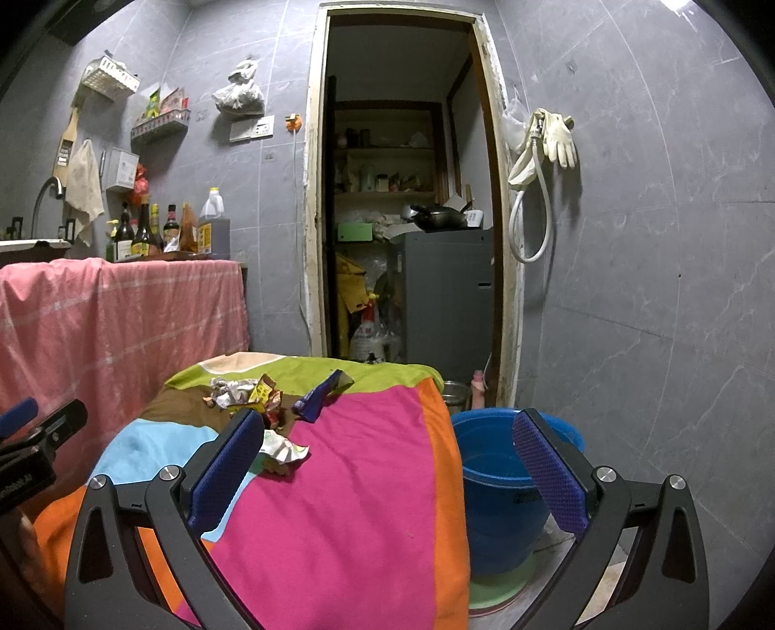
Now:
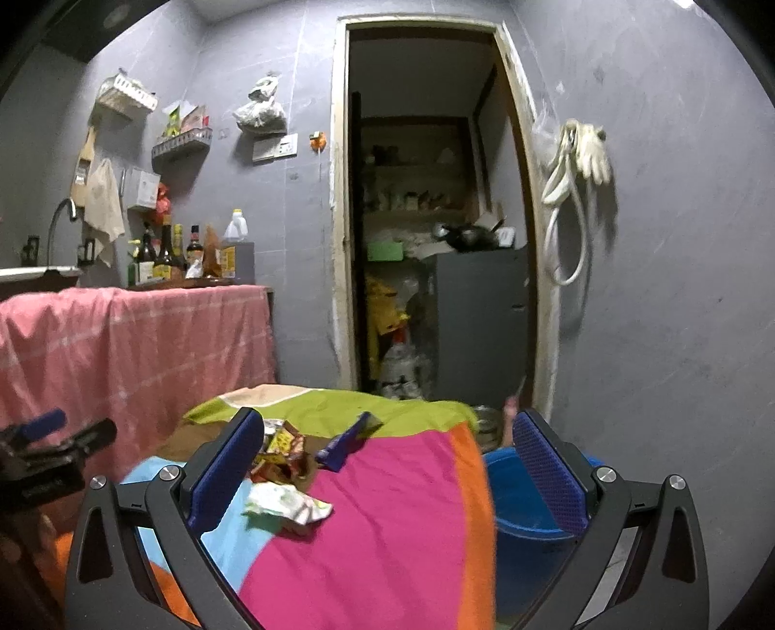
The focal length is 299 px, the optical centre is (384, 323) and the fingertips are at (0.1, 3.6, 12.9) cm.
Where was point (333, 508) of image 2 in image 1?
[310, 450]
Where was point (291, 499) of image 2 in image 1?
[272, 439]
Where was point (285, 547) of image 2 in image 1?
[267, 486]
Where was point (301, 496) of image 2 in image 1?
[280, 437]
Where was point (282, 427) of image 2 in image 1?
[260, 381]
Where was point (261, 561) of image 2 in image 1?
[244, 500]
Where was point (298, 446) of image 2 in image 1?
[275, 397]
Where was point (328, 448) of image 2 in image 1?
[304, 399]
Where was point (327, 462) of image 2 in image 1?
[303, 413]
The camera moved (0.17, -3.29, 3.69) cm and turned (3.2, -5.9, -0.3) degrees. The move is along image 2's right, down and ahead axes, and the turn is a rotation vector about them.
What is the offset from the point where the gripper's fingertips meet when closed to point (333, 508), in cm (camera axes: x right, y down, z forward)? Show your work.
In image 1: (310, 450)
Lens distortion: too large to triangulate
Depth ≈ 26.2 cm
Right of the camera ≈ -5.3 cm
Down from the camera ≈ 19.1 cm
From the fingertips = (right, down, depth) − fingertips = (-5.3, 19.1, 26.2) − (0.1, 3.6, 12.9) = (-5.4, 15.5, 13.3) cm
Is that point where the fingertips would close? no
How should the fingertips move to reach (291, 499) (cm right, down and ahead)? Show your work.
In image 1: (272, 439)
Lens distortion: too large to triangulate
Depth ≈ 22.7 cm
Right of the camera ≈ -8.4 cm
Down from the camera ≈ 16.0 cm
From the fingertips = (right, down, depth) − fingertips = (-8.4, 16.0, 22.7) − (0.1, 3.6, 12.9) = (-8.5, 12.4, 9.8) cm
Is that point where the fingertips would close? no
